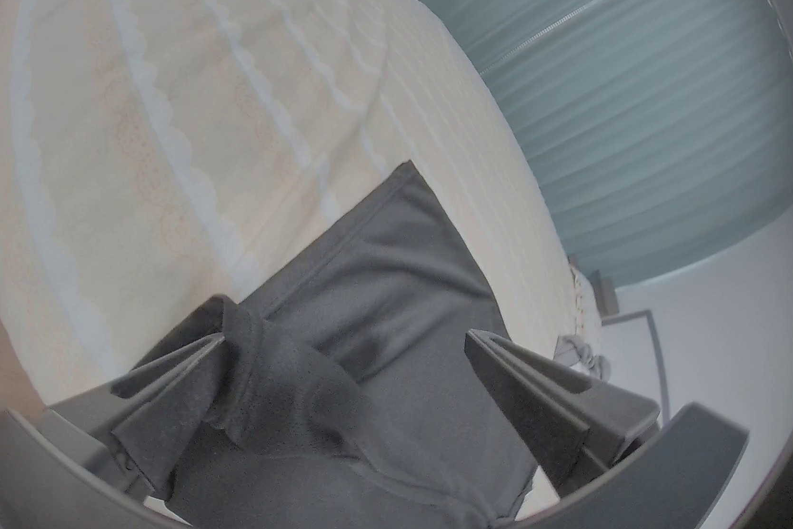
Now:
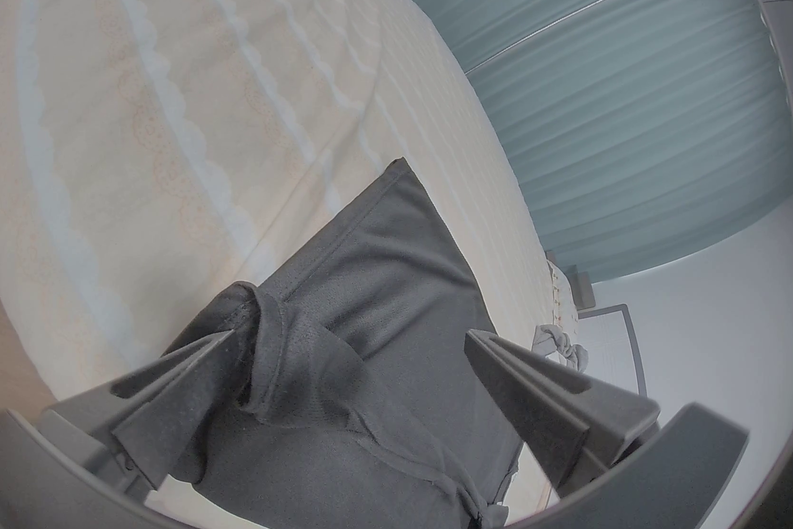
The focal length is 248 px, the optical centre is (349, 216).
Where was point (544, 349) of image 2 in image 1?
[565, 360]
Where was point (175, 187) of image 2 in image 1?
[157, 196]
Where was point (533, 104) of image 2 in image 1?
[549, 103]
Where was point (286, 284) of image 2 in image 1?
[272, 298]
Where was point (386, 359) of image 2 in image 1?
[388, 379]
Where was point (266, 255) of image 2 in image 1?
[251, 267]
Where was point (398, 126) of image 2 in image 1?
[405, 127]
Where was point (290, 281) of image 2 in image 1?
[277, 295]
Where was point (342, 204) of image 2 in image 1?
[340, 211]
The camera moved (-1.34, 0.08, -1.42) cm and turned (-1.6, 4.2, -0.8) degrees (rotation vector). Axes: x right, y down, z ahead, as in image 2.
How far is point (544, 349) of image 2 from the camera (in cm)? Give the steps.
In image 1: (565, 360)
Lens distortion: too large to triangulate
Depth by eye ~ 49.3 cm
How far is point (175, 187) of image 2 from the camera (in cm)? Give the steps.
In image 1: (157, 196)
Lens distortion: too large to triangulate
Depth by eye ~ 11.1 cm
